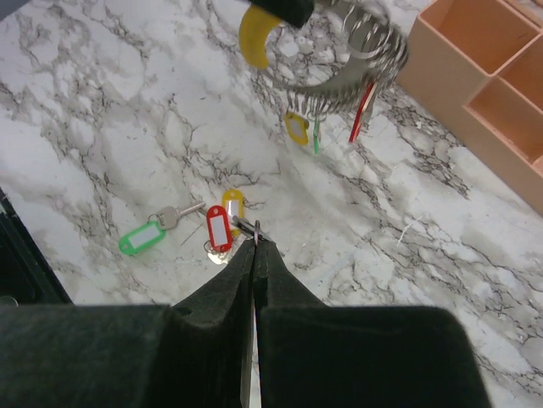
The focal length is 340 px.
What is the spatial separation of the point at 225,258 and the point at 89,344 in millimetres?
311

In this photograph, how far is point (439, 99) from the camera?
1.095 feet

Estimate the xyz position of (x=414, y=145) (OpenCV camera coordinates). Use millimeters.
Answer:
(149, -63, 351)

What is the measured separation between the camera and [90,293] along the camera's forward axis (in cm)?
34.1

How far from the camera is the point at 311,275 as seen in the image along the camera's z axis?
1.078 feet

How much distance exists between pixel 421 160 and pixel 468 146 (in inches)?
1.96

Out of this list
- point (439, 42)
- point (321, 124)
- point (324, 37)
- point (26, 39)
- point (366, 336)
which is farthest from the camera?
point (26, 39)

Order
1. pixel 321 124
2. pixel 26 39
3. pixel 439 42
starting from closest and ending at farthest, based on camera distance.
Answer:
1. pixel 439 42
2. pixel 321 124
3. pixel 26 39

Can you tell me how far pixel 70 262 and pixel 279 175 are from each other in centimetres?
23.9

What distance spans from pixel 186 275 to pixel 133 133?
173 mm

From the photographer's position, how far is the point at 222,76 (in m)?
0.388

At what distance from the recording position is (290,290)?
89mm

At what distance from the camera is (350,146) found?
356 millimetres

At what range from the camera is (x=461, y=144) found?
1.141ft

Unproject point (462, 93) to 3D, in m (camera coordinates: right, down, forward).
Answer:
(0.174, -0.102, 0.303)

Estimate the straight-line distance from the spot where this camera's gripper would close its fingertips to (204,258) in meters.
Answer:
0.204

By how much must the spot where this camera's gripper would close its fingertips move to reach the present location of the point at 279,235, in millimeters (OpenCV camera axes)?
(13, 12, 191)

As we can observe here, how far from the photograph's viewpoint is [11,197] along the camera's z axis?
373 mm

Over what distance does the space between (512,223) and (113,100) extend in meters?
0.453

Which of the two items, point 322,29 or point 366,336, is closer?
point 366,336

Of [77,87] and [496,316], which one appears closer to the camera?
[496,316]

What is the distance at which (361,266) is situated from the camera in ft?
1.073

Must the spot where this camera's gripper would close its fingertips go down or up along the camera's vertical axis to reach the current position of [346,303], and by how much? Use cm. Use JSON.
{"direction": "down", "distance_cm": 7.5}

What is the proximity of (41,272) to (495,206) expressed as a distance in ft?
1.556

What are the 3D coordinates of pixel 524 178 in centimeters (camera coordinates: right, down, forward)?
(23.6, -2.5, 31.0)

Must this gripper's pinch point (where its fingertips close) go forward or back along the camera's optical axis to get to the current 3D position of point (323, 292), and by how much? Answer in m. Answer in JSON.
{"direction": "forward", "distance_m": 0.175}

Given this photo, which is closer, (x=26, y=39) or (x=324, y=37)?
(x=324, y=37)
